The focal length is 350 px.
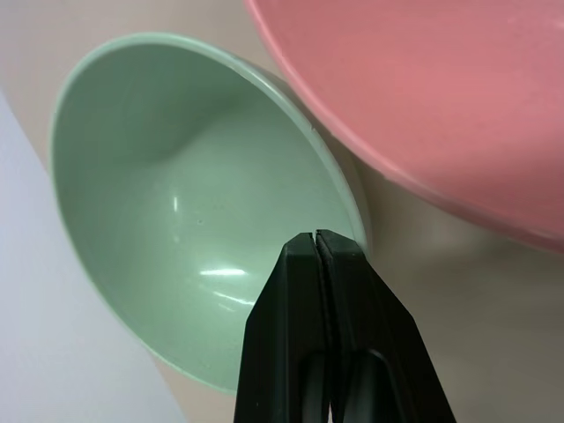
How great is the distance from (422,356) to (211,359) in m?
0.112

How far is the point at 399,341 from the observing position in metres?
0.062

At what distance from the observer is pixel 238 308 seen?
0.532 ft

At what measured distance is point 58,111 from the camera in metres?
0.123

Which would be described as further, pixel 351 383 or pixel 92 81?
pixel 92 81

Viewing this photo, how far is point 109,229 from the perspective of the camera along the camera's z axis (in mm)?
161

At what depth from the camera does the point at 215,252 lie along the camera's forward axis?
169mm

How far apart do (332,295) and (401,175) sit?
27mm

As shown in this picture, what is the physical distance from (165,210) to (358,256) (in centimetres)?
11.8

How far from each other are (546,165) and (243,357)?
0.082 m

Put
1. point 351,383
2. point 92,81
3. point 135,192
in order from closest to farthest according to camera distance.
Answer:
point 351,383 < point 92,81 < point 135,192

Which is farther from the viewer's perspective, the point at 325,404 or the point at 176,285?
the point at 176,285

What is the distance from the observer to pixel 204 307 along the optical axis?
0.164m

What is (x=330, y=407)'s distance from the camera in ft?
0.222

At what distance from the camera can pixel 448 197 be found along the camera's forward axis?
0.064 meters

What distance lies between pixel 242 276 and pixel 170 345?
1.75 inches

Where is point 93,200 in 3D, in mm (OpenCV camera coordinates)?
(-84, -6, 154)

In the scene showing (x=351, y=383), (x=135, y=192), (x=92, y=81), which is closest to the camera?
(x=351, y=383)

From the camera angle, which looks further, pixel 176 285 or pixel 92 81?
pixel 176 285

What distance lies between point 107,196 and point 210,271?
0.058 meters

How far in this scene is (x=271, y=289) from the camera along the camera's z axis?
72 mm

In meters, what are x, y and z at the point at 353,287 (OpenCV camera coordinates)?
(0.014, 0.015, 0.067)

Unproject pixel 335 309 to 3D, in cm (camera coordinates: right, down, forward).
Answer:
(1.0, 1.8, 6.5)
